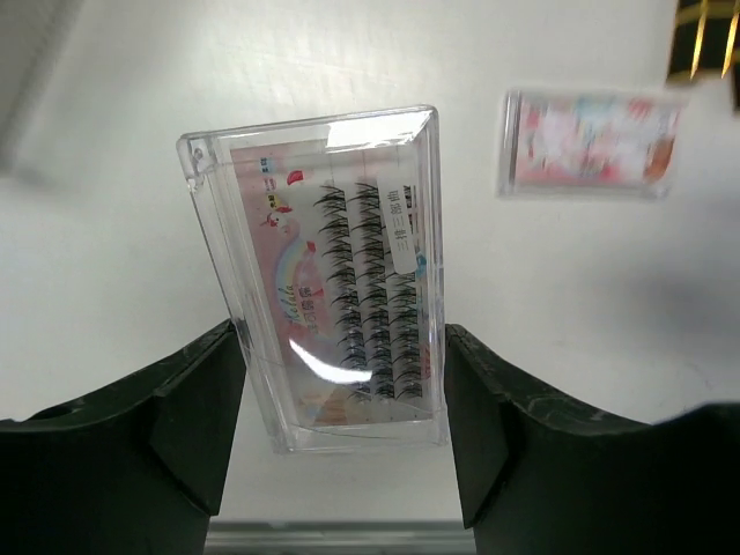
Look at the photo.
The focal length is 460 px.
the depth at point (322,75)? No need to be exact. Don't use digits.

Eleven inches.

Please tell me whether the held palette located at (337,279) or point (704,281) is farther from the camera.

Point (704,281).

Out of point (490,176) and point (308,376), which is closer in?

Point (308,376).

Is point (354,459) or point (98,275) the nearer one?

Point (98,275).

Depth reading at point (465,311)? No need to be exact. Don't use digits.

Twelve inches.

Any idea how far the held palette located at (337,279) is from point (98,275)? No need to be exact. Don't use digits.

Nine inches.

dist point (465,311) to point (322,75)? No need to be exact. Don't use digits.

Seven inches.

